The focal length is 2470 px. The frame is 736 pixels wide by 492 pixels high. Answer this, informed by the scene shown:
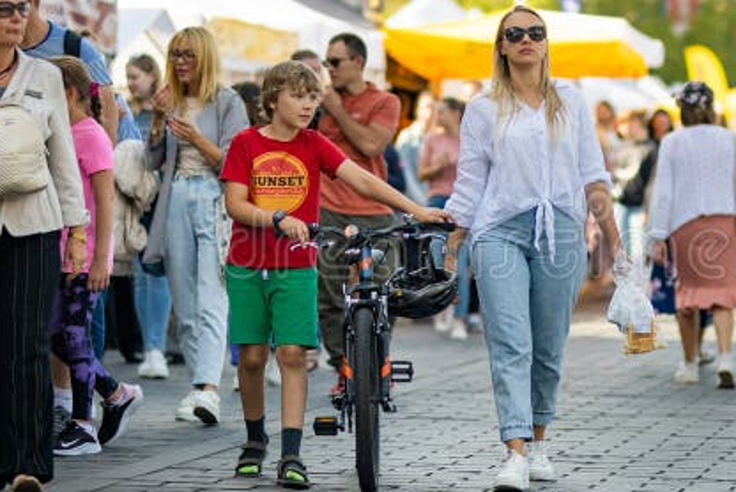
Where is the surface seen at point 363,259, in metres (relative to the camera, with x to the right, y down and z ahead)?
(-0.02, 0.05, 9.44)

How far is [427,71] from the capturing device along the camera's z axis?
23130 millimetres

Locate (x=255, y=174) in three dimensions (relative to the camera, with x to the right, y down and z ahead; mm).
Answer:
(-434, -277, 9569)

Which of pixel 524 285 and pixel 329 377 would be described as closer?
pixel 524 285

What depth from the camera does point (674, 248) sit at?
1541cm

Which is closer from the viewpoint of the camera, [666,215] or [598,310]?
[666,215]

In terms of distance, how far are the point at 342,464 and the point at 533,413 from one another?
896 mm

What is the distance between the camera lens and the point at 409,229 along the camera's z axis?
9.69 m

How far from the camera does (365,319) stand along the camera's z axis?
367 inches

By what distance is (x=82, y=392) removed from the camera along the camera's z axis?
35.0 ft

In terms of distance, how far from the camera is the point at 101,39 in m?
16.4

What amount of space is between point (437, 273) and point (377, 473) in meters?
1.14

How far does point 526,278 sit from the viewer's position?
9.51 meters

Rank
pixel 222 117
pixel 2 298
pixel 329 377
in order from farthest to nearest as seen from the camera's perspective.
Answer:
pixel 329 377, pixel 222 117, pixel 2 298

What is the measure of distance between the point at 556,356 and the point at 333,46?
4108 mm

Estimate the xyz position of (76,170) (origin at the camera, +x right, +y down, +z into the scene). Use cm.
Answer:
(-105, -27, 897)

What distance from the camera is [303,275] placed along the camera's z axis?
31.1ft

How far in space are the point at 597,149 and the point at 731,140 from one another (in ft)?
18.7

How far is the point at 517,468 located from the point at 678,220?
6.31m

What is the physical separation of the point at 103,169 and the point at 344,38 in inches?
130

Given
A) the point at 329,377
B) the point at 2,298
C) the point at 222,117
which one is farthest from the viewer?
the point at 329,377

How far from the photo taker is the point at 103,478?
31.7ft

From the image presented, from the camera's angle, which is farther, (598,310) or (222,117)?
(598,310)
